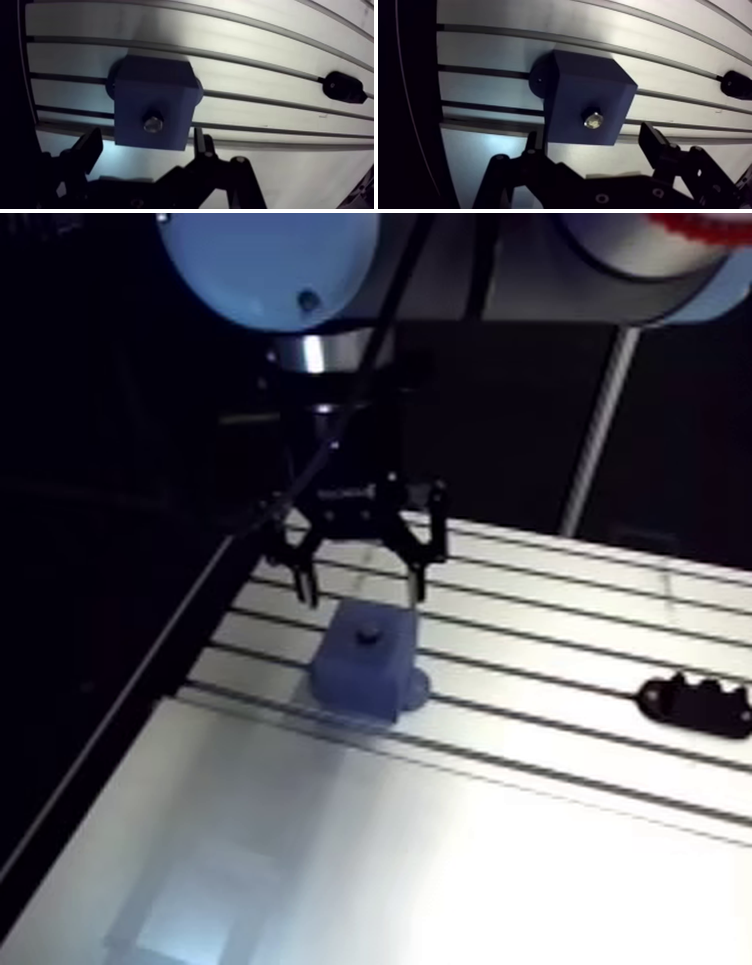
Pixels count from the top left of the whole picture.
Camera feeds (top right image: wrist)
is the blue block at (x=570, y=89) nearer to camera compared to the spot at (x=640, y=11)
Yes
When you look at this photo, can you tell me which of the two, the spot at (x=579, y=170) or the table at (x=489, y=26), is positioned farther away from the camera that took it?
The spot at (x=579, y=170)
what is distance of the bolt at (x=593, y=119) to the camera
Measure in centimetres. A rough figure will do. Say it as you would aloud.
Nineteen centimetres
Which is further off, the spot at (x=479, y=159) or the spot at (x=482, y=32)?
The spot at (x=479, y=159)
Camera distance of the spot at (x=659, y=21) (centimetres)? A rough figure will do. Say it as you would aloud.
Twenty-three centimetres
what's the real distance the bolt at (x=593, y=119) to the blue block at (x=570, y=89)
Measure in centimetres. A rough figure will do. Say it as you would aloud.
Four centimetres
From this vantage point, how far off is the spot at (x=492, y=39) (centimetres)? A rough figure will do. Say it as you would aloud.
Twenty-two centimetres
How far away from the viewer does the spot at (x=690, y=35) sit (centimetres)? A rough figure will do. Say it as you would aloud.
Twenty-four centimetres
